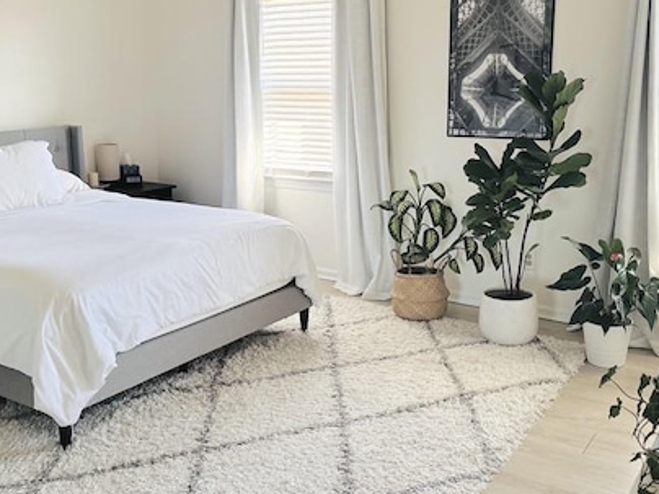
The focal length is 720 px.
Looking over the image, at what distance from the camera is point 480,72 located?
13.8ft

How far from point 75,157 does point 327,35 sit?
1958 mm

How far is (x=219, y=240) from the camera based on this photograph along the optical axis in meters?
3.54

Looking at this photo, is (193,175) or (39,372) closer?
(39,372)

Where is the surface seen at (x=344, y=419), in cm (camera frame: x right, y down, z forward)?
(7, 74, 314)

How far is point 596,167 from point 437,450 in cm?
196

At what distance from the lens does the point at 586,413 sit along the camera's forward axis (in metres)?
3.17

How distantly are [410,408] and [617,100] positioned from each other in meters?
1.99

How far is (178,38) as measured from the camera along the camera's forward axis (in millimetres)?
5461

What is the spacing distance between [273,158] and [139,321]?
7.95ft

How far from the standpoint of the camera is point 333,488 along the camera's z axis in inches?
104

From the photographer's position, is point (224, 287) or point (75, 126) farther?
point (75, 126)

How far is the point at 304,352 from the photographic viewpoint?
387cm

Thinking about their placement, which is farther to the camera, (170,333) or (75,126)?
(75,126)

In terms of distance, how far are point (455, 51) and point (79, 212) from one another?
94.5 inches

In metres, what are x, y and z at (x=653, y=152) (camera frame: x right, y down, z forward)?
(1.65, -0.48, 3.60)

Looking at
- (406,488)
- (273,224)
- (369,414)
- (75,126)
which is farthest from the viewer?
(75,126)

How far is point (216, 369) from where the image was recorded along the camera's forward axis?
145 inches

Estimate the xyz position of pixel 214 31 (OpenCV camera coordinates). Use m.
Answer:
(-0.85, -1.60, 5.26)

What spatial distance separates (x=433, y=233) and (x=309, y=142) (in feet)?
4.15

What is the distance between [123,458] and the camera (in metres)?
2.87

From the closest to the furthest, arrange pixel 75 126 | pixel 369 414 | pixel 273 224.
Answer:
pixel 369 414 < pixel 273 224 < pixel 75 126

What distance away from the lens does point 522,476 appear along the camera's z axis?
271 centimetres
